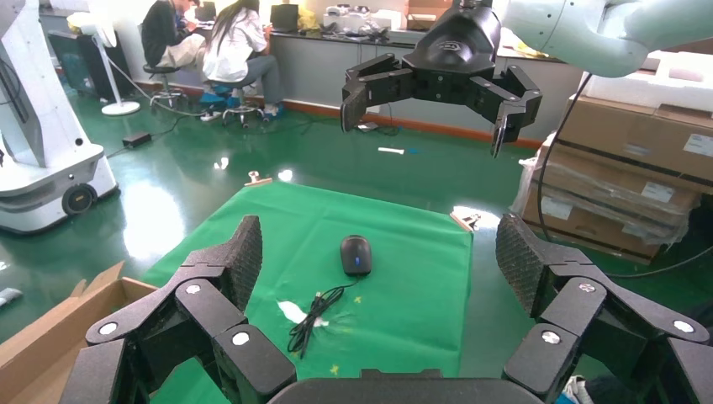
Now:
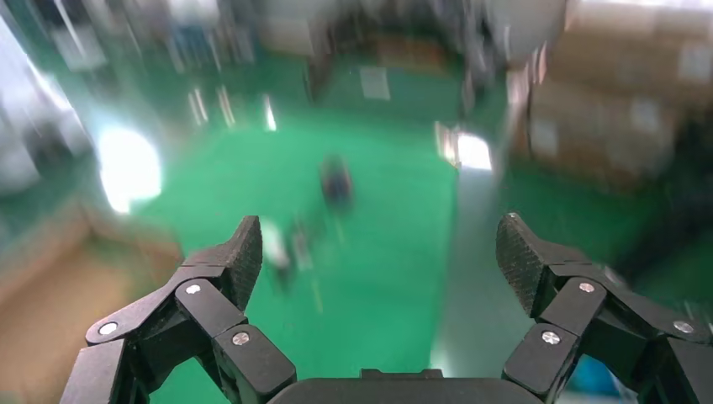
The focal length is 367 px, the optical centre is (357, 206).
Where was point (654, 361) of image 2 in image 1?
on the gripper
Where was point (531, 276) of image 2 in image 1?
on the gripper
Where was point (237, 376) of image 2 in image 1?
on the gripper
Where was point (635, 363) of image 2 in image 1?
on the gripper
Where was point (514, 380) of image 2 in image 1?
on the gripper
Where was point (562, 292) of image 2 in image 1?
on the gripper
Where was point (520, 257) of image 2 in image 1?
on the gripper
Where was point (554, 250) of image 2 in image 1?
on the gripper
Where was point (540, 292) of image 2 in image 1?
on the gripper
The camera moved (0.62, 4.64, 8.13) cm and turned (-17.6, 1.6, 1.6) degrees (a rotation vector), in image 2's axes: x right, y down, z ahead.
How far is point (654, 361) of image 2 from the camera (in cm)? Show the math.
In image 1: it moves with the camera, so can't triangulate
Estimated depth ≈ 8.9 cm
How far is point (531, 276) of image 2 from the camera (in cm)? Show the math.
In image 1: it moves with the camera, so can't triangulate
Estimated depth ≈ 12.3 cm
